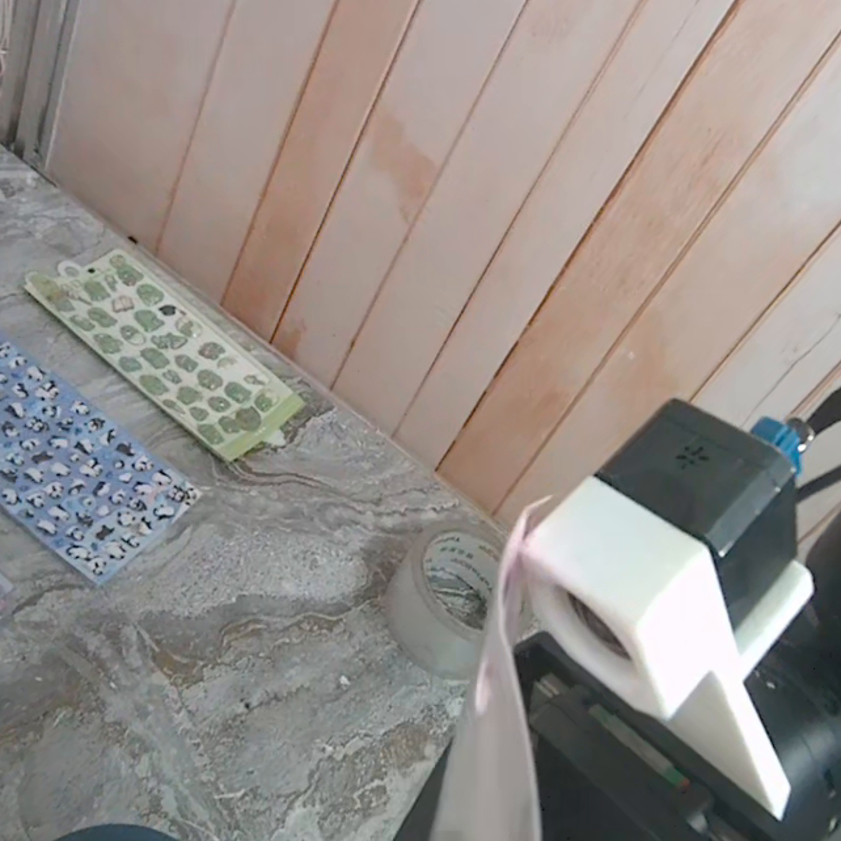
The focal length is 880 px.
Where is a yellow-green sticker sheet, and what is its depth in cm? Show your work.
Pixel: (146, 326)
Endpoints: (75, 263), (270, 439)
Size in the image = √((270 - 75)² + (439 - 263)²) = 263 px
Actual size ≈ 19.5 cm
Depth = focal length × actual size / size in the image = 880 × 19.5 / 263 = 65.2 cm
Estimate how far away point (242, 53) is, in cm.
67.0
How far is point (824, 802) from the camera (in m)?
0.23
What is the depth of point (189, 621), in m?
0.54
